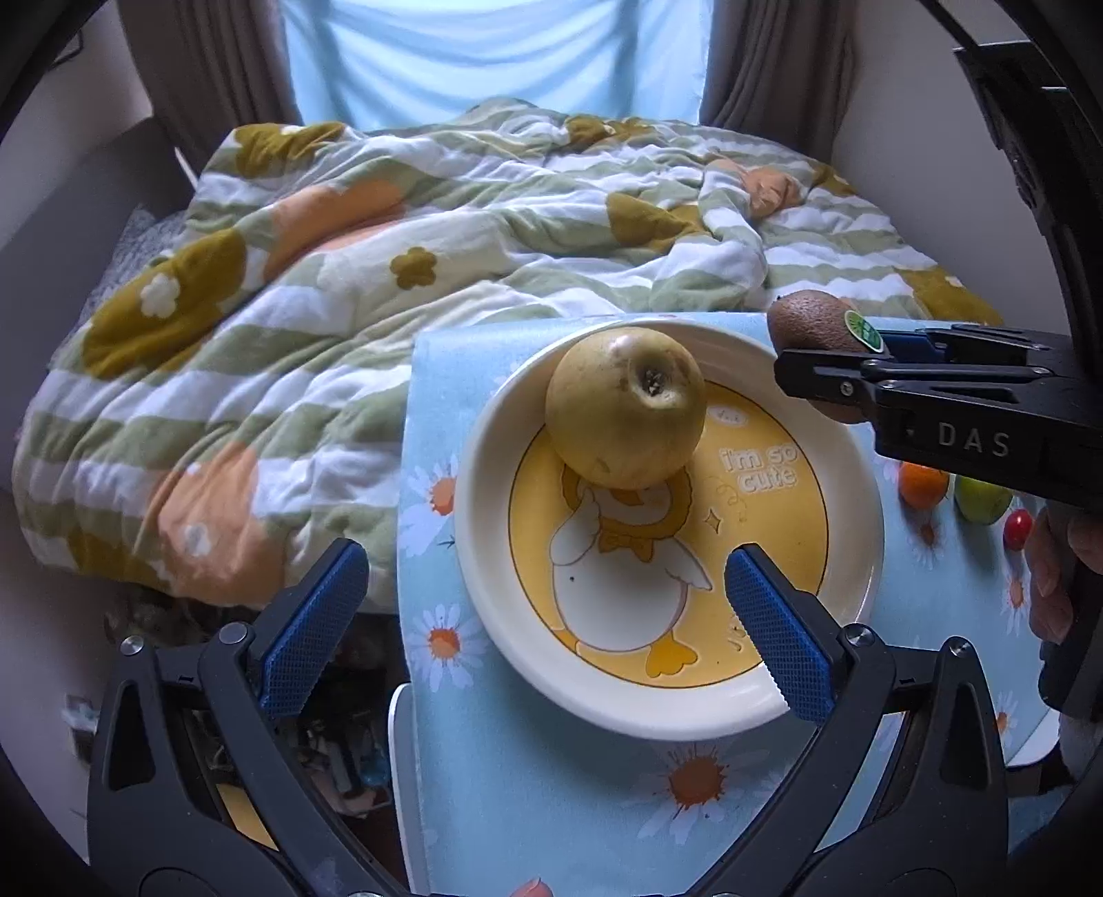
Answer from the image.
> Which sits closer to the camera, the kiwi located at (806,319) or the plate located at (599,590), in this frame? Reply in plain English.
Looking at the kiwi located at (806,319) and the plate located at (599,590), the camera sits closer to the kiwi.
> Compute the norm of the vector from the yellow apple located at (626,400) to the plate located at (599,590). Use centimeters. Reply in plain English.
Straight-line distance, the yellow apple located at (626,400) to the plate located at (599,590): 8.3 centimeters.
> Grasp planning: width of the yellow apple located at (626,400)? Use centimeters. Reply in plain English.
The yellow apple located at (626,400) is roughly 6.7 centimeters across.
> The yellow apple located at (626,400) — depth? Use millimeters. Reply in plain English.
Along the camera's viewing axis, the yellow apple located at (626,400) is 156 millimeters out.
